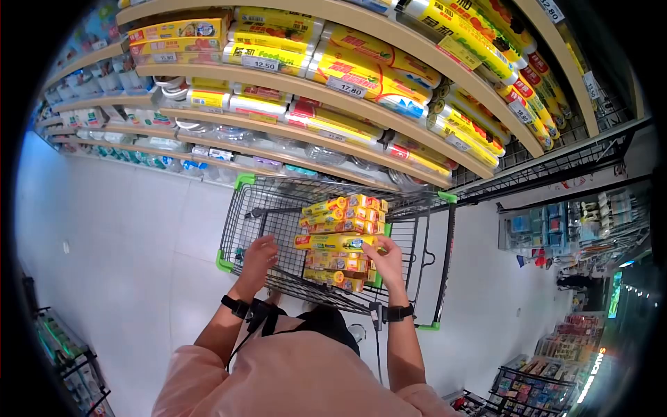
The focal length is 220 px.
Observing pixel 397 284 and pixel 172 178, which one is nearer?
pixel 397 284

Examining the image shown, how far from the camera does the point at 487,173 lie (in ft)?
2.075

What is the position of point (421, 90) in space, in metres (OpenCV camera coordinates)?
(0.197, -0.322, 0.445)

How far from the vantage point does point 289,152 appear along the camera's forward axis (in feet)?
2.820

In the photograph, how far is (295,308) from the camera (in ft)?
4.605

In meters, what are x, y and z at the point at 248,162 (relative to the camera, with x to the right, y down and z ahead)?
(-0.510, -0.304, 1.061)

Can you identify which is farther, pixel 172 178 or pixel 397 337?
pixel 172 178

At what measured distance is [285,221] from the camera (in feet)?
3.365

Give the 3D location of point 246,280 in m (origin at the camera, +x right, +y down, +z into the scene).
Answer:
(-0.204, 0.133, 0.412)

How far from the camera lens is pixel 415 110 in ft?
1.507

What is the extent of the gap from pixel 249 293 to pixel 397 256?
0.348 meters

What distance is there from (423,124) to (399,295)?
451mm

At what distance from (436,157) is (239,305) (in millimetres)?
790

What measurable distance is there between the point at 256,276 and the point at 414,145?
0.646m

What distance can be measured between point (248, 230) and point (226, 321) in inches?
25.34

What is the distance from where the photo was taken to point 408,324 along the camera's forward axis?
42.6 cm

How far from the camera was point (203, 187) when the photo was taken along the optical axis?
151.3 cm

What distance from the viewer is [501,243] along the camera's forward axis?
6.783 feet

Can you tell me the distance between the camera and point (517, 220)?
6.049 ft

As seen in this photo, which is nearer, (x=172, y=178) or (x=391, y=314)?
(x=391, y=314)

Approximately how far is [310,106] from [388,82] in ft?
0.857
